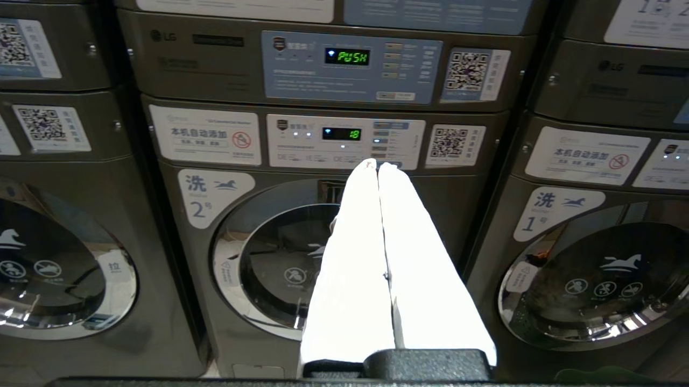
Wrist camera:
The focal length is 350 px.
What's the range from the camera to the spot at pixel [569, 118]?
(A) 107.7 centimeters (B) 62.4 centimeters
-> (B)
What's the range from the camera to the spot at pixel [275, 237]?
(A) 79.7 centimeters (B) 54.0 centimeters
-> (A)
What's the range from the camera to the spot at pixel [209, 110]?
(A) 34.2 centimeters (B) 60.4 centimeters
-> (B)
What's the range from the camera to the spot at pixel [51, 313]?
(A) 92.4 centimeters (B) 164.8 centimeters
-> (A)
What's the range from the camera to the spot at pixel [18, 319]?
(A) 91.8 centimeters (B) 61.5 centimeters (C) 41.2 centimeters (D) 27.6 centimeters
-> (A)
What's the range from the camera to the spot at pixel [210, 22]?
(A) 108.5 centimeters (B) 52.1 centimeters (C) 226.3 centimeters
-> (B)
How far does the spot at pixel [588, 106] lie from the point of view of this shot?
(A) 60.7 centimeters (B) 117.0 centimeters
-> (A)
